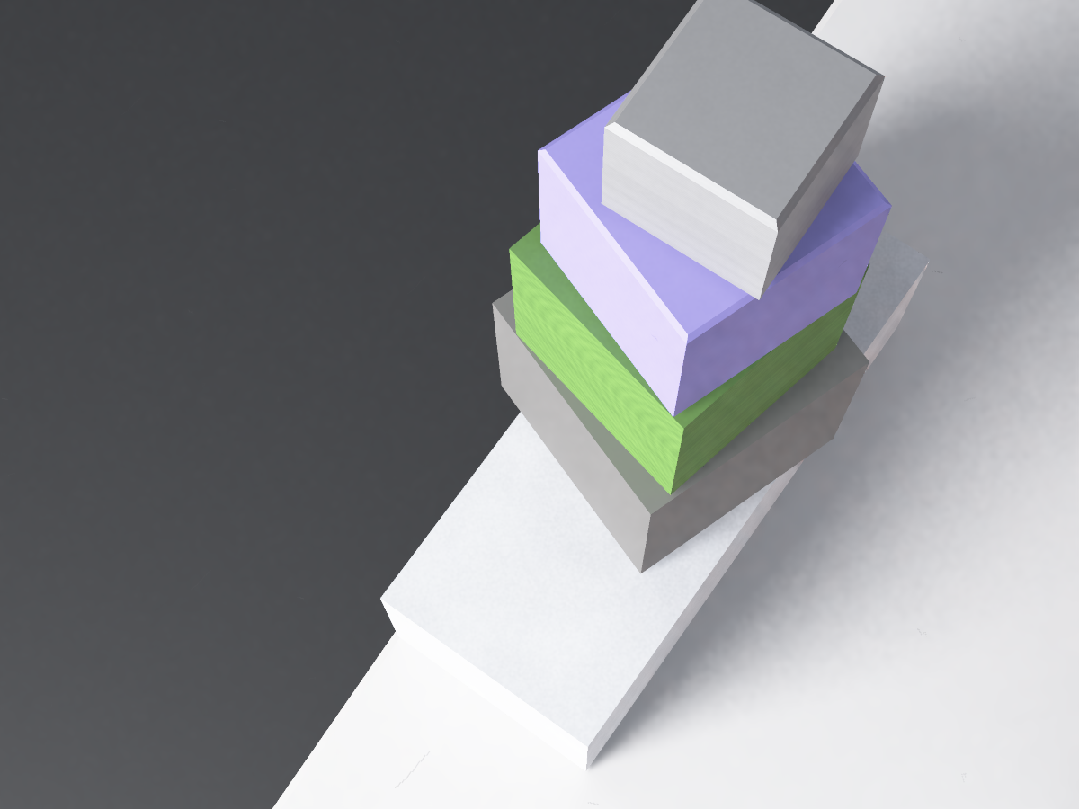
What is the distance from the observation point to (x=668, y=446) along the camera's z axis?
12.44 inches

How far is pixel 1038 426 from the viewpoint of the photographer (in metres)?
0.440

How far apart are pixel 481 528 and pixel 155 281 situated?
81.7cm

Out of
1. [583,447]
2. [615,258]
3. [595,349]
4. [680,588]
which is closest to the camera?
[615,258]

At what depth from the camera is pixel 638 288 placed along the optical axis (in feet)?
0.889

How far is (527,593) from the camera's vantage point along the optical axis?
1.267ft

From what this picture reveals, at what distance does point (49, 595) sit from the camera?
1110 millimetres

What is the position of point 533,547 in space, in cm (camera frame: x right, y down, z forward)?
(-0.1, 3.0, 38.9)

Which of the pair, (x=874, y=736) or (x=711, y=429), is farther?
(x=874, y=736)

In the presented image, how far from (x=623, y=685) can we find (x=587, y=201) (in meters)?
0.139

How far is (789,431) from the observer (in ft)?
1.165

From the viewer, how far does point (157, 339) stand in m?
1.157

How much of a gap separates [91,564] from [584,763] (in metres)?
0.762

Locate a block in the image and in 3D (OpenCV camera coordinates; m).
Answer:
(736, 138), at (0.026, -0.035, 0.245)

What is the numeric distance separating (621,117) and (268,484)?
35.56 inches

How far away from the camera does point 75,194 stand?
118.8 cm

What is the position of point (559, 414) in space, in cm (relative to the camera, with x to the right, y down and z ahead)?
(0.4, 0.2, 36.0)

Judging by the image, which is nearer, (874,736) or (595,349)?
(595,349)
